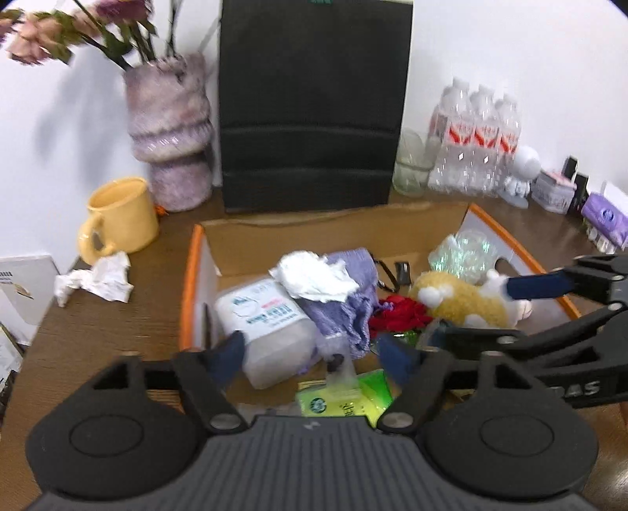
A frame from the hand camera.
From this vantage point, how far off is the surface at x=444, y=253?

It's roughly 29.6 centimetres from the lens.

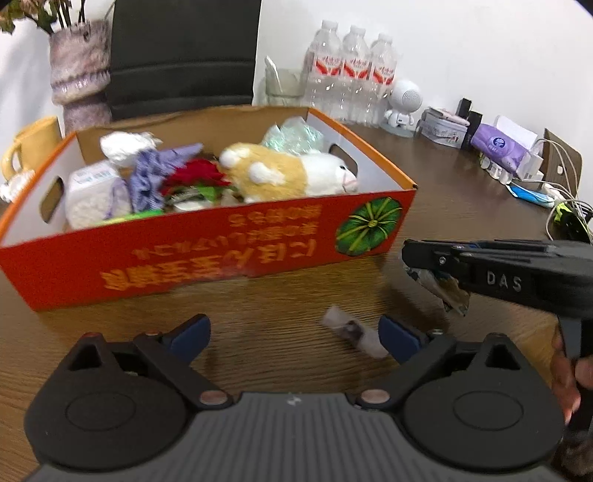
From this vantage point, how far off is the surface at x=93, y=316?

It's roughly 16.1 centimetres from the lens.

